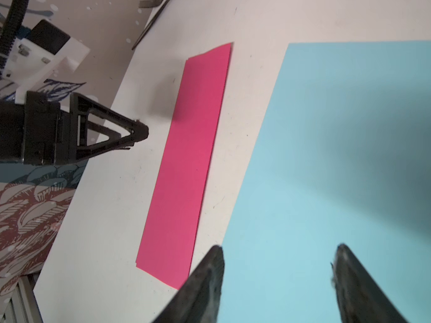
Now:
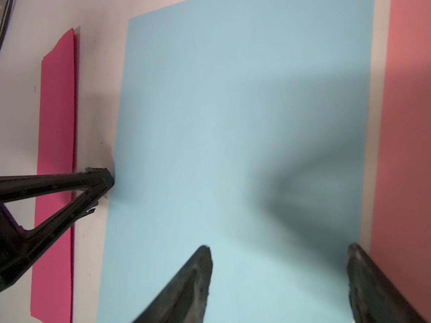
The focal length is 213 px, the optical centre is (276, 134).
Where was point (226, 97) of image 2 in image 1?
[396, 121]
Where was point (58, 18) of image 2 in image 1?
[210, 31]
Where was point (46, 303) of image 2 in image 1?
[158, 257]
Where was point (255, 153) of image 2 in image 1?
[424, 169]
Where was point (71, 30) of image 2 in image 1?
[229, 44]
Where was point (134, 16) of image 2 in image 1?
[297, 44]
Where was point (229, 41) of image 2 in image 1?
[402, 79]
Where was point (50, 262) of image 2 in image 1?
[168, 221]
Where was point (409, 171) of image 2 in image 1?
out of view
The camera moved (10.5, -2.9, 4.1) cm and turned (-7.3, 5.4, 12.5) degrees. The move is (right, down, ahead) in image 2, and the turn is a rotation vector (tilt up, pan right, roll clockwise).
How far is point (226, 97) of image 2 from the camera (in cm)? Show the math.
Same point in image 1: (396, 121)
Lens distortion: small
Corrected for the turn = (396, 121) rotated by (7.3, -5.4, -12.5) degrees = (365, 72)
Parallax in x = 365 - 226 = 139 px
Pixels from centre = 365 - 276 = 89 px
Depth = (focal length × move right - pixels from centre × move ahead) / parallax = (213 × 10.5 - 89 × 4.1) / 139 = (2236.5 - 364.9) / 139 = 1871.6 / 139 = 13.5 cm
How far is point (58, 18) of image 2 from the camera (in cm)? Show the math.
Same point in image 1: (210, 31)
Lens distortion: small, but non-square pixels can throw off triangulation
Estimated depth ≈ 27.0 cm
